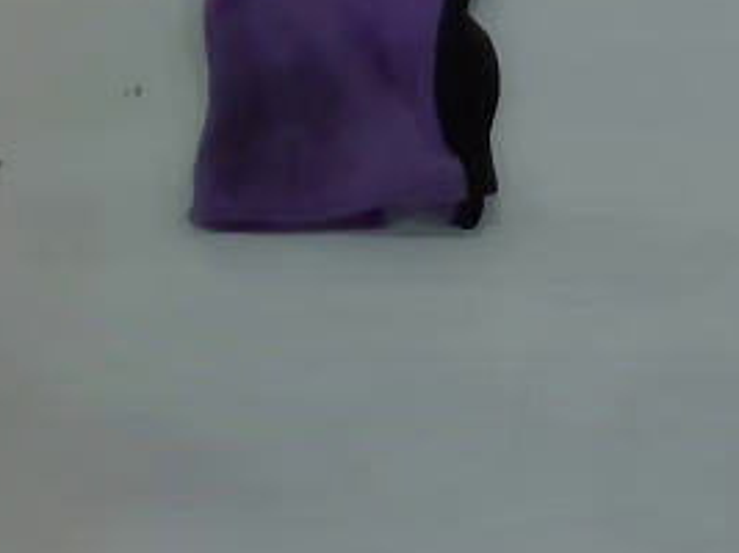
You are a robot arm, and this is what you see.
Operator: How far does the point at (15, 45) lie from the point of view of this shot, in millimetres? Number only.
Robot: 617
Operator: depth from camera for the point at (427, 446)
Use millimetres. Number only.
Robot: 525
Operator: In this image, is the point at (161, 288) over 700 millimeters away from the camera? Reply YES or NO.
Robot: NO
Operator: Q: distance between the point at (15, 45) and the point at (427, 446), in millimetres? Number only.
Robot: 221
